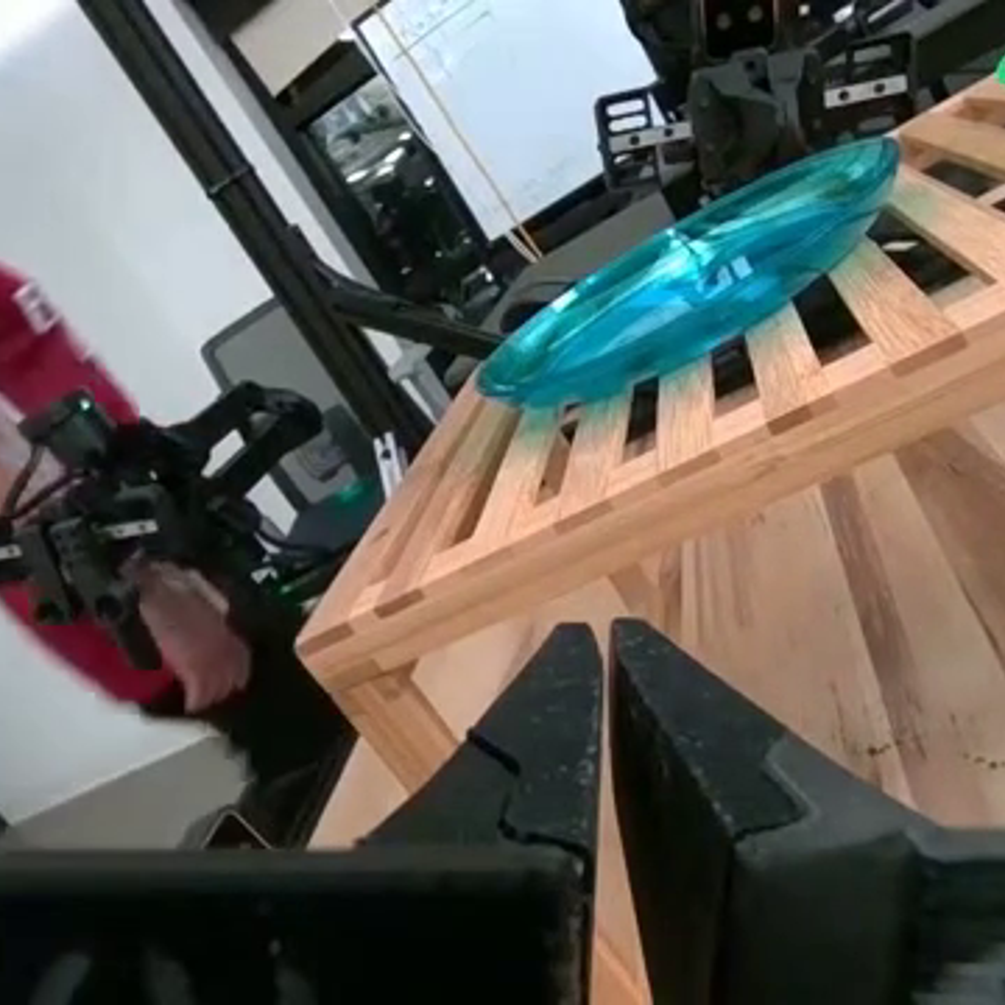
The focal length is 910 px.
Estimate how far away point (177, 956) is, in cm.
3.6
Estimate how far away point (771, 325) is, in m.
0.24
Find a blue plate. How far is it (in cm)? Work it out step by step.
Position in the image: (716, 269)
Opposite edges: (502, 398), (896, 169)
Size in the image = sqrt((896 - 502)^2 + (398 - 169)^2) = 456 px
Actual size: about 13.3 cm
Distance from the camera = focal length * actual size / size in the image = 910 * 13.3 / 456 = 26.5 cm
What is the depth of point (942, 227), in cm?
24.4
